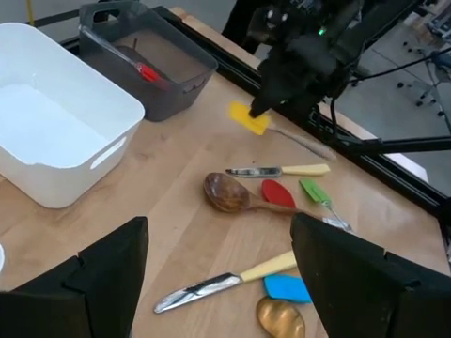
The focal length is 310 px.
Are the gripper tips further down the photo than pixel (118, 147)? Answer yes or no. yes
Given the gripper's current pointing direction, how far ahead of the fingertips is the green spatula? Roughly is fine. 344 mm
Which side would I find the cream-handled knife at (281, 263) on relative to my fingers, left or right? right
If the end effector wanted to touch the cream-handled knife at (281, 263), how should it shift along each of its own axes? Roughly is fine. right: 103 mm, down: 177 mm and forward: 216 mm
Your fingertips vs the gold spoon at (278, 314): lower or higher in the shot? higher
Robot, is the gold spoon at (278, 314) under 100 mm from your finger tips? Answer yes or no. no
